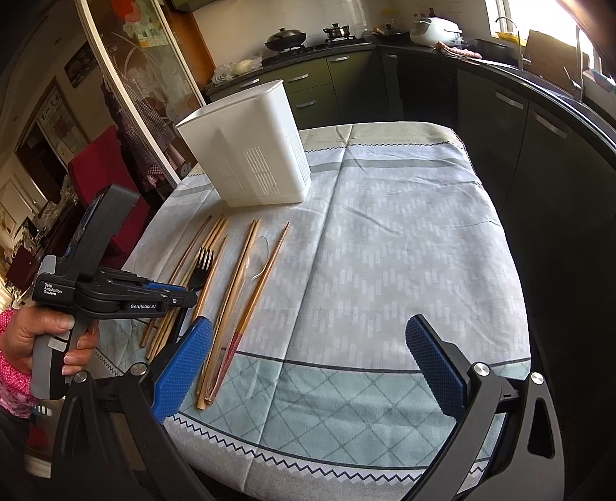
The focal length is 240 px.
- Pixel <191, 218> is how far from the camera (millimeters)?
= 382
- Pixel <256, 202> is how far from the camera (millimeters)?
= 334
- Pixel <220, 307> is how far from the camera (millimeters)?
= 249
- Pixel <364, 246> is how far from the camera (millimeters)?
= 245
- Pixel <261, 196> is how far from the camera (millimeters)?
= 319
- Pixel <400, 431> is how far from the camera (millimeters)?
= 133
